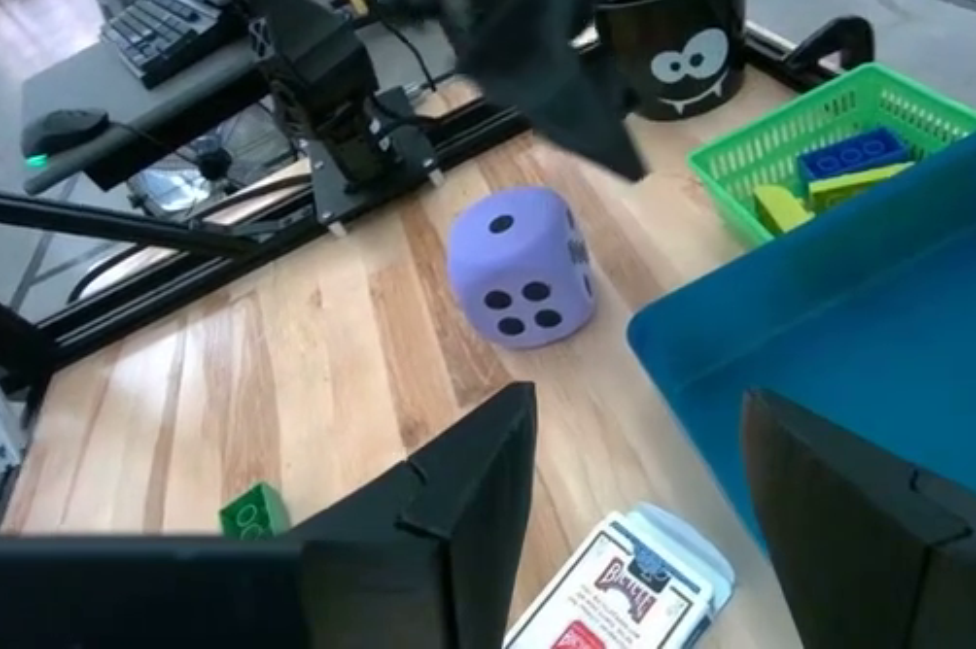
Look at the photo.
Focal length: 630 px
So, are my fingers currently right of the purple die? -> yes
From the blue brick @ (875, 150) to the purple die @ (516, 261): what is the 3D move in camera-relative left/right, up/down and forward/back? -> 9 inches to the left, 3 inches down, 2 inches back
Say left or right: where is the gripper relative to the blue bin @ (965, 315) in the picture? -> left
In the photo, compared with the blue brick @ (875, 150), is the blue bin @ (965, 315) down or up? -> down
